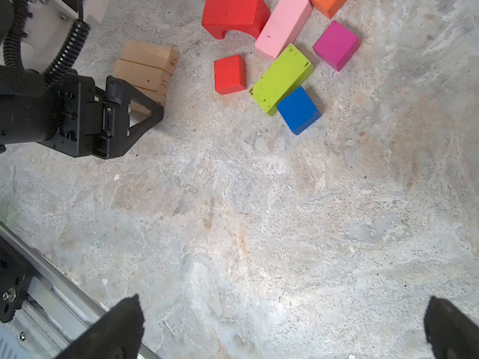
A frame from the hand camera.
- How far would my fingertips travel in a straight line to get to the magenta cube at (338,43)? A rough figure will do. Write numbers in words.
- nine inches
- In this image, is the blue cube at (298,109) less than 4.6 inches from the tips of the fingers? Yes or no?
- no
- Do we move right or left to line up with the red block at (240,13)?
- left
